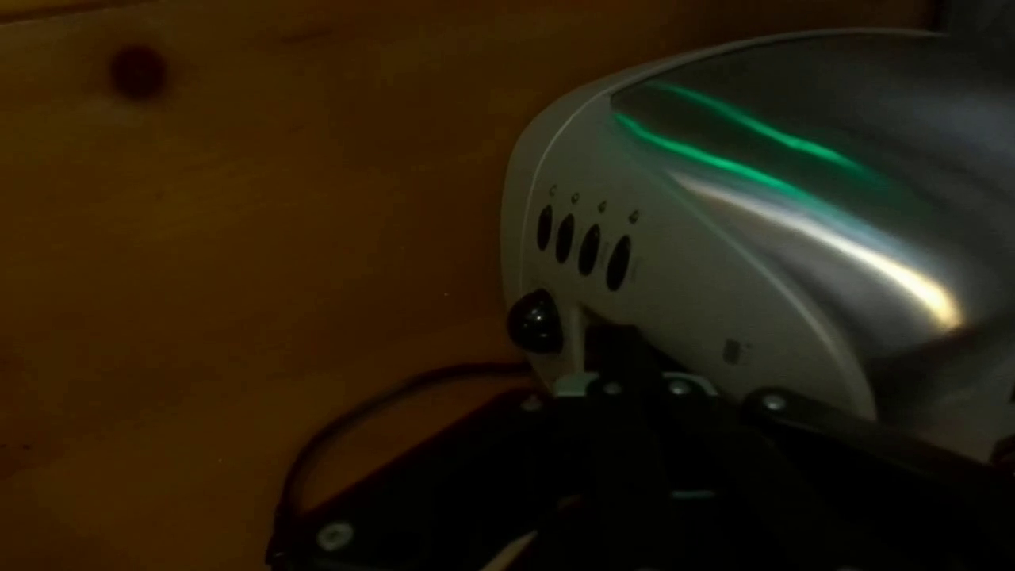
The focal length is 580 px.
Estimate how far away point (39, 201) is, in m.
0.200
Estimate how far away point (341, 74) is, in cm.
22.0
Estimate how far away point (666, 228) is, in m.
0.162
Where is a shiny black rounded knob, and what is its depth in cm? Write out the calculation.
Position in the image: (534, 318)
Endpoints: (529, 293), (538, 352)
Span in the image = √((538 - 529)² + (352 - 293)²) = 60 px
True span ≈ 2.2 cm
Depth = focal length · true span / span in the image = 580 · 2.2 / 60 = 21.3 cm
